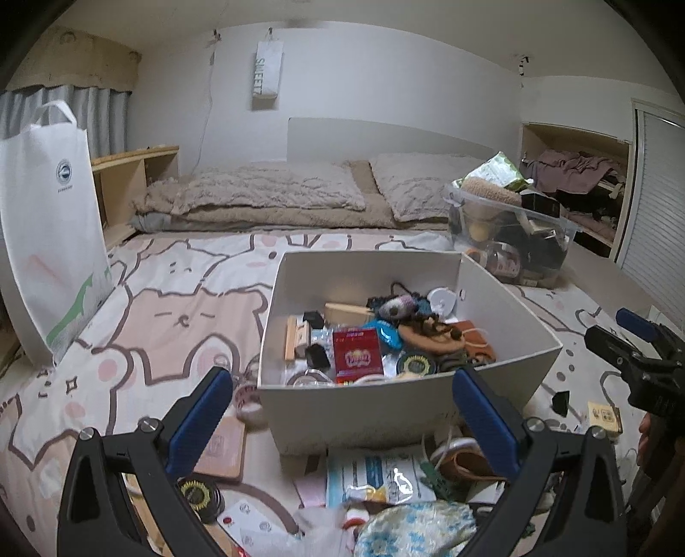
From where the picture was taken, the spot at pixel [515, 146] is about 118.0 centimeters away.
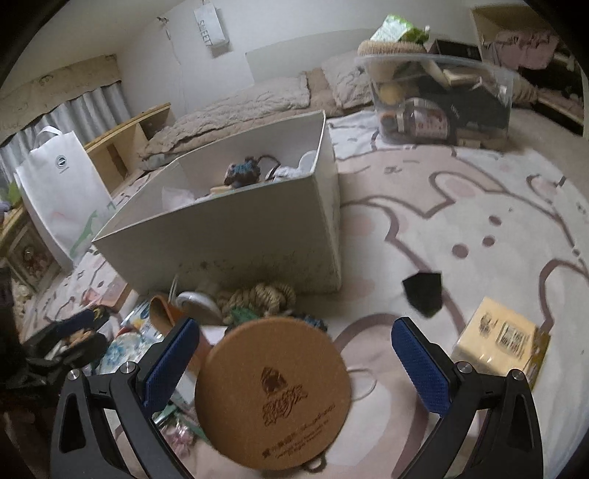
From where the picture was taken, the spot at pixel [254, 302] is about 17.7 centimeters away.
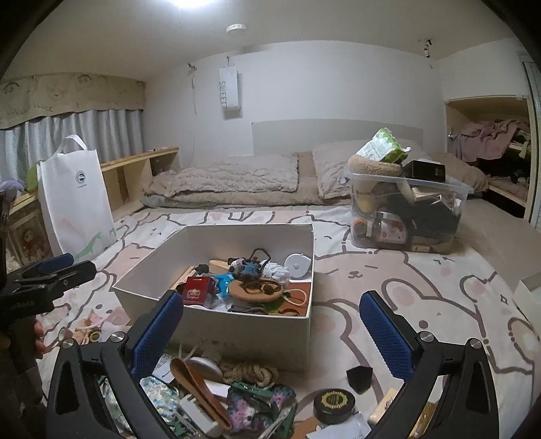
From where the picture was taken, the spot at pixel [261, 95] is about 109.6 centimeters away.
